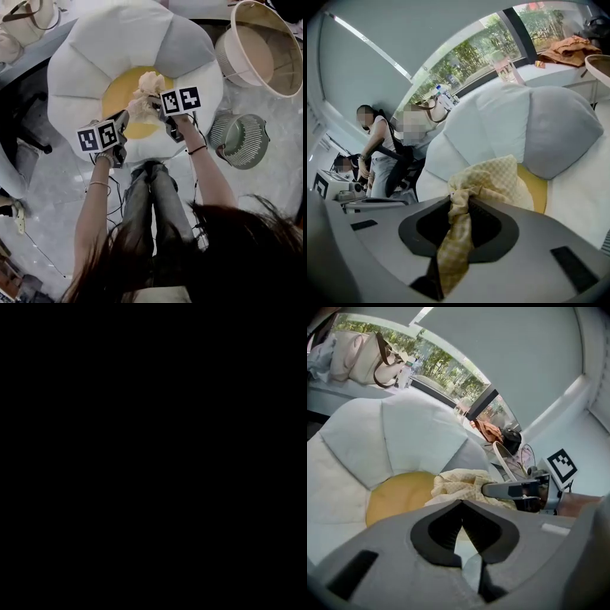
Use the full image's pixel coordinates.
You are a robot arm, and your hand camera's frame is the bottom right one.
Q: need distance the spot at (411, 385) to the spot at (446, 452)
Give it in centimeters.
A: ~63 cm.
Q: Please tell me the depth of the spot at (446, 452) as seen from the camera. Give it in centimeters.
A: ~48 cm.
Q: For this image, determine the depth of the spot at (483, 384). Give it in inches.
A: ~31 in.
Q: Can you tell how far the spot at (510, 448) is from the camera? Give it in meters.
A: ~1.12 m.
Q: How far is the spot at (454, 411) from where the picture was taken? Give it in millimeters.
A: ~616 mm.
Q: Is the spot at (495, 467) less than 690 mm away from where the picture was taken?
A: No.
